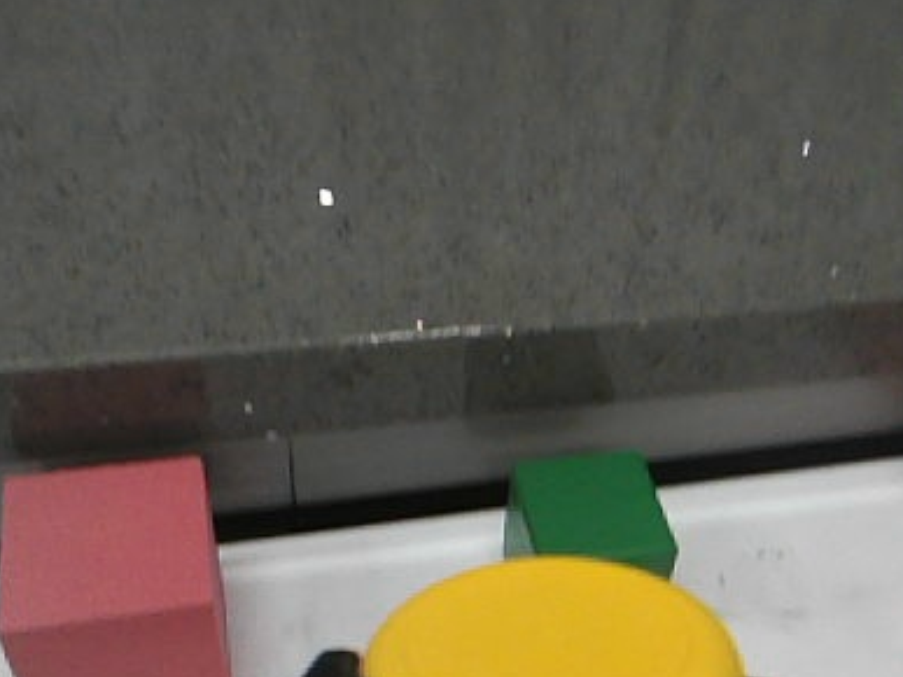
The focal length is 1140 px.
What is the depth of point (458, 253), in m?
0.409
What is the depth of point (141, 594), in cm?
33.6
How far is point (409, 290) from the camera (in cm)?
39.2
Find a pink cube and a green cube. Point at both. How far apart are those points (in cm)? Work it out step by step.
Pink cube: pixel (113, 633), depth ≈ 33.5 cm
Green cube: pixel (589, 505), depth ≈ 39.5 cm
Gap across the image ≈ 14.5 cm
Depth gap = 39.5 - 33.5 = 6.0 cm
Straight-line distance = √(gap across the image² + depth gap²) = √(14.5² + 6.0²) = 15.7 cm
